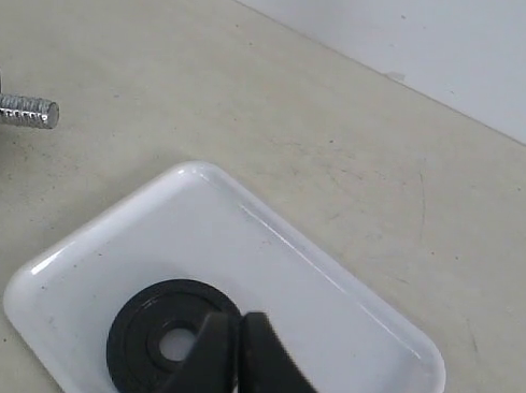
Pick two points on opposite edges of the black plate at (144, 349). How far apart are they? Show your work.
True size ≈ 8.7 cm
Edge pixels: (112, 378), (205, 284)
Apparent size = sqrt((205 - 112)^2 + (378 - 284)^2) = 132 px
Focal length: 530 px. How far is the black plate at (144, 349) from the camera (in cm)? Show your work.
Distance from the camera = focal length * true size / apparent size = 530 * 8.7 / 132 = 34.9 cm
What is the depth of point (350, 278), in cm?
39.8
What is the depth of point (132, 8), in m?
0.614
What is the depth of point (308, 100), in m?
0.531
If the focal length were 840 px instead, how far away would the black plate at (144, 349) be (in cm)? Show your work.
Distance from the camera = focal length * true size / apparent size = 840 * 8.7 / 132 = 55.4 cm
